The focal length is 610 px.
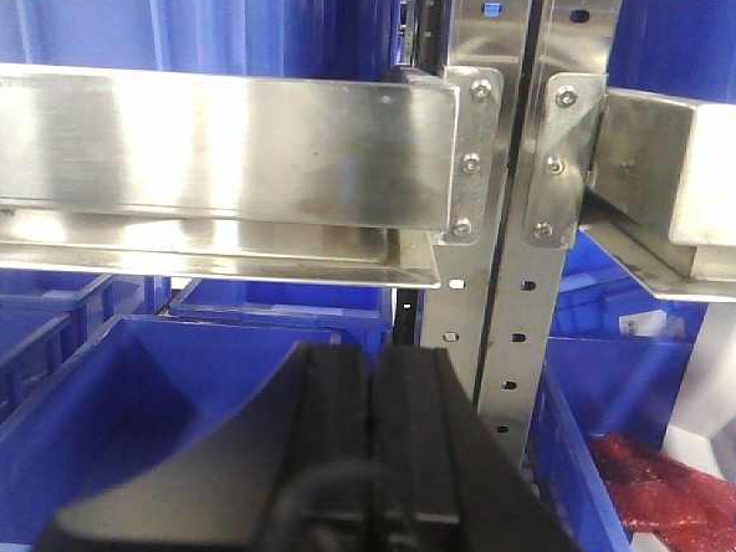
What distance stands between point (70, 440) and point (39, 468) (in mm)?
79

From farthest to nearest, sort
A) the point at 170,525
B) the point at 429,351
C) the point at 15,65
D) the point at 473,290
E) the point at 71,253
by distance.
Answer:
1. the point at 473,290
2. the point at 71,253
3. the point at 15,65
4. the point at 429,351
5. the point at 170,525

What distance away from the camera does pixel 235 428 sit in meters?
0.09

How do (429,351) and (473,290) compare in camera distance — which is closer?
(429,351)

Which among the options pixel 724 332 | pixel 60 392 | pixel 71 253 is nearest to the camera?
pixel 71 253

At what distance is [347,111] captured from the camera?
0.28 metres

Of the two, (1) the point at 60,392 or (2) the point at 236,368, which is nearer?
(1) the point at 60,392

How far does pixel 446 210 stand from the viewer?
0.31 m

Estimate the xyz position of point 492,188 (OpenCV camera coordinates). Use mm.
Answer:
(92, -65, 453)

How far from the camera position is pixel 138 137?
0.28 metres

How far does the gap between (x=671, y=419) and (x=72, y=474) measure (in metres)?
0.90

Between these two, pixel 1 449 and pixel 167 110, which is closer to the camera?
pixel 167 110

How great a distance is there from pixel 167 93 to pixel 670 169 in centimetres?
24.9

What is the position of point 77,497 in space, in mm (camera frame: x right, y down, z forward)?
(-369, 282, 788)

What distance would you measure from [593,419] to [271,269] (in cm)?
84.6

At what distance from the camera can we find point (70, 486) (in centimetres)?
77.9

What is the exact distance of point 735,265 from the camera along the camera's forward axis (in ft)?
1.14

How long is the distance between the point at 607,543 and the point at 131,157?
56.1cm

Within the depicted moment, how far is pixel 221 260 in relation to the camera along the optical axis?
328mm

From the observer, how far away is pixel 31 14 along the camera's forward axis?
11.10 inches

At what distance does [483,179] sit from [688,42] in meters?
0.16

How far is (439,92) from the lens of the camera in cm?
28.1

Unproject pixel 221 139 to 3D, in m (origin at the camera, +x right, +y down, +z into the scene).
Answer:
(-0.069, -0.064, 0.286)
